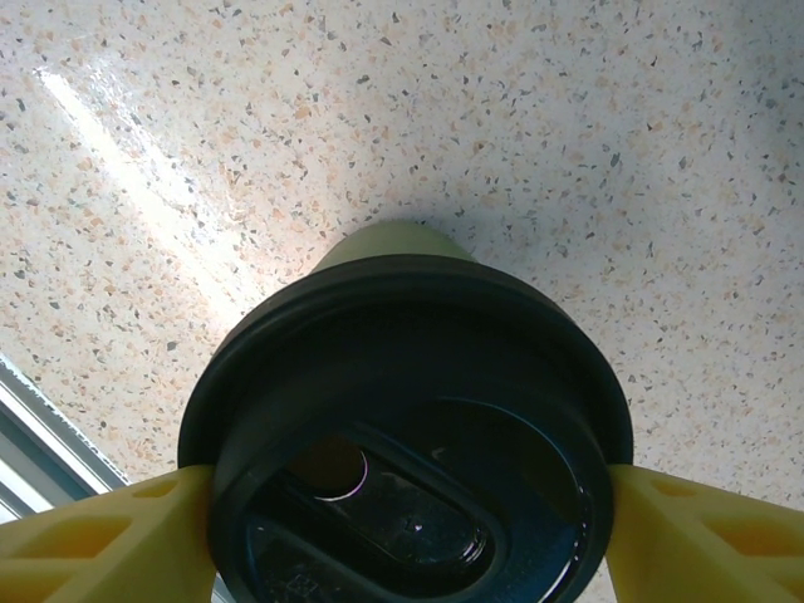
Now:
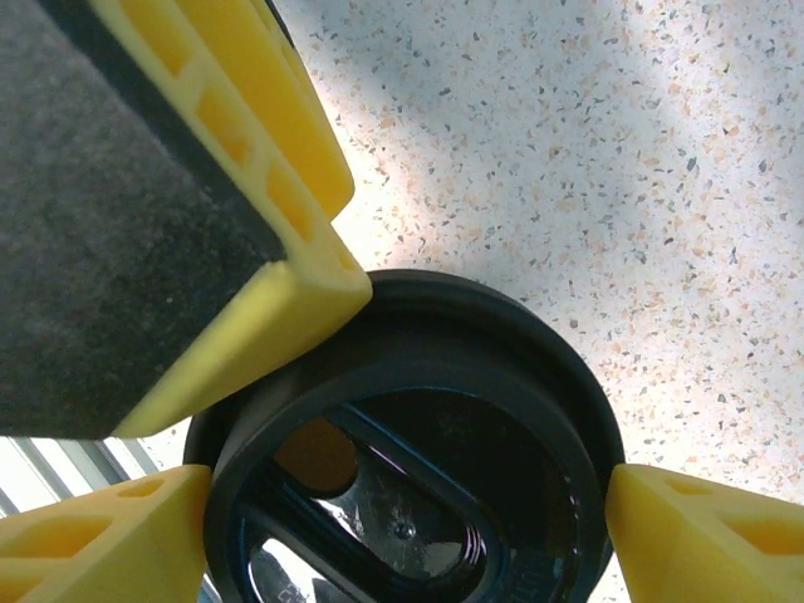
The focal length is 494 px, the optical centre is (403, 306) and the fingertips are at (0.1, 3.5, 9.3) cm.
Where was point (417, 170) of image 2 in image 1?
[336, 163]
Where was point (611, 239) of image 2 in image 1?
[534, 233]
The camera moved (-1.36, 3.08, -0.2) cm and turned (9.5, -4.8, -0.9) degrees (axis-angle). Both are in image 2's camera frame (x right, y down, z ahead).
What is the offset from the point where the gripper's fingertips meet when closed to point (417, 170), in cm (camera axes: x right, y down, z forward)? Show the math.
Match in image 1: (336, 163)
Lens distortion: small
Without the rotation = (336, 163) rotated by (-9.5, 4.8, 0.9) degrees = (381, 249)
Shift in y = 249 − 170 = 79 px
Pixels from centre = 249 − 306 = -57 px
Depth = (focal length × move down − pixels from centre × move ahead) / shift = (494 × 3.08 − (-57) × (-0.2)) / 79 = (1521.52 − 11.4) / 79 = 1510.12 / 79 = 19.1 cm
Right of the camera = (x − centre x) × depth / focal length = (417 − 403) × 19.1 / 494 = 0.5 cm
Down from the camera = (y − centre y) × depth / focal length = (170 − 306) × 19.1 / 494 = -5.3 cm
From the fingertips = (right, down, depth) − fingertips = (0.5, -5.3, 19.1) − (0.1, 3.5, 9.3) = (0.4, -8.8, 9.8) cm
Would the fingertips close on that exact spot? no
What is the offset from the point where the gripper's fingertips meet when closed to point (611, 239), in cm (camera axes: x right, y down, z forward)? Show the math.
Match in image 1: (534, 233)
Lens distortion: small
Without the rotation = (534, 233) rotated by (-9.5, 4.8, 0.9) degrees = (578, 317)
Shift in y = 317 − 239 = 78 px
Pixels from centre = 317 − 306 = 11 px
Depth = (focal length × move down − pixels from centre × move ahead) / shift = (494 × 3.08 − 11 × (-0.2)) / 78 = (1521.52 − (-2.2)) / 78 = 1523.72 / 78 = 19.5 cm
Right of the camera = (x − centre x) × depth / focal length = (611 − 403) × 19.5 / 494 = 8.2 cm
Down from the camera = (y − centre y) × depth / focal length = (239 − 306) × 19.5 / 494 = -2.6 cm
From the fingertips = (right, down, depth) − fingertips = (8.2, -2.6, 19.5) − (0.1, 3.5, 9.3) = (8.1, -6.1, 10.2) cm
Would the fingertips close on that exact spot? no
